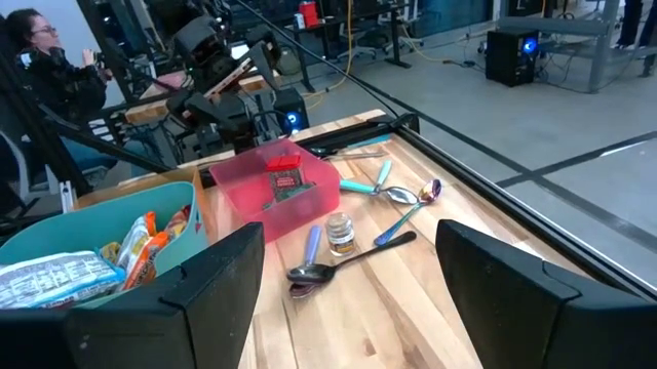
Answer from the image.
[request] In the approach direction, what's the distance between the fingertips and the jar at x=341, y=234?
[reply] Approx. 350 mm.
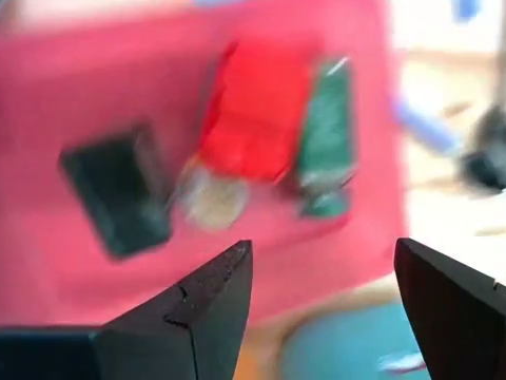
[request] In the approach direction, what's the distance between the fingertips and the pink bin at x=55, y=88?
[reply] Approx. 117 mm.
